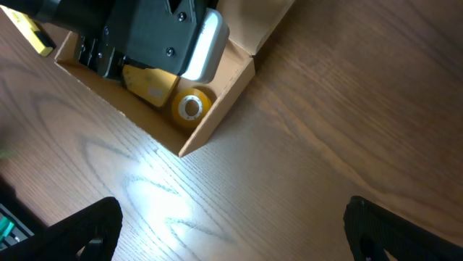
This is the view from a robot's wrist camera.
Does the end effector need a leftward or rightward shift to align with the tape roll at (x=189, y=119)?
Left

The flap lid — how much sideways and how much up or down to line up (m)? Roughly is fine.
Right: 0.02 meters / up: 0.08 meters

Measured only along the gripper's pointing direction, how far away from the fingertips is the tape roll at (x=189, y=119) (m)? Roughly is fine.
0.24 meters

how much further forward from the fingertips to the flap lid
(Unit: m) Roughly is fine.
0.19 meters

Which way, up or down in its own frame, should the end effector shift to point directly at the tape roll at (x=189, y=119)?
Down

